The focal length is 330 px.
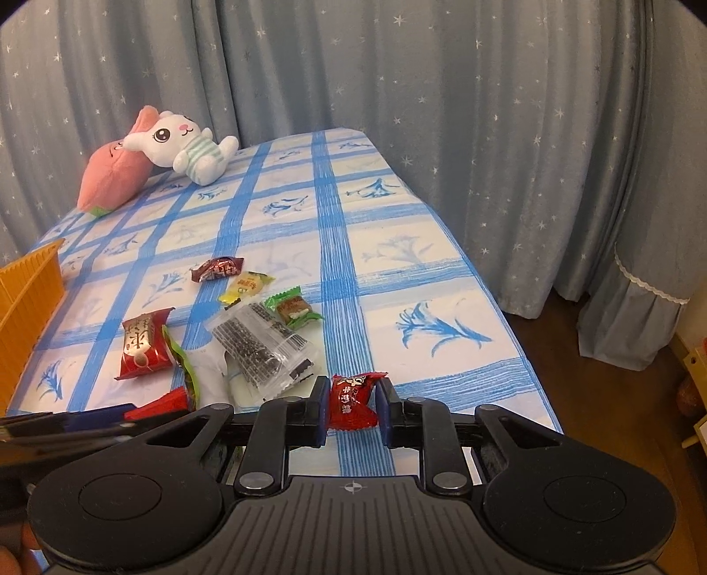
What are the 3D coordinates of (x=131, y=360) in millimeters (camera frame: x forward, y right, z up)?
(202, -163, -40)

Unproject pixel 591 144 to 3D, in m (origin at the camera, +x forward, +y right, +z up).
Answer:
(0.694, 0.699, 0.472)

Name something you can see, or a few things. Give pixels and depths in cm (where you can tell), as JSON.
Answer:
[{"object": "curtain", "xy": [442, 111], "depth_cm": 68.9}, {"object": "basket", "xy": [27, 301]}]

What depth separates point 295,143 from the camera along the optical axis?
61.2 cm

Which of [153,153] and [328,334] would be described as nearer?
[328,334]

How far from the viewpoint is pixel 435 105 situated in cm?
67.6

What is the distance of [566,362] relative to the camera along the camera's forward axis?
3.404 ft

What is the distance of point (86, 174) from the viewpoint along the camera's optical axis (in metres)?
0.438

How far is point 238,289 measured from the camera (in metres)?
0.265

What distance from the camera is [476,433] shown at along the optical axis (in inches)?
3.31

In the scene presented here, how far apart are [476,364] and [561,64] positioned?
0.930 metres

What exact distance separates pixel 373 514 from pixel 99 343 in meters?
0.317

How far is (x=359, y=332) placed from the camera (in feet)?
0.751

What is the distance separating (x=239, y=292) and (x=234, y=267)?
43 mm

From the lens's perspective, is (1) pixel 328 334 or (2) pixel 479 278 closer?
(1) pixel 328 334

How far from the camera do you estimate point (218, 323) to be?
0.225 meters

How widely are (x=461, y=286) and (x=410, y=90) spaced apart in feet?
2.125

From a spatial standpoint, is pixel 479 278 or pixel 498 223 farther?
pixel 498 223
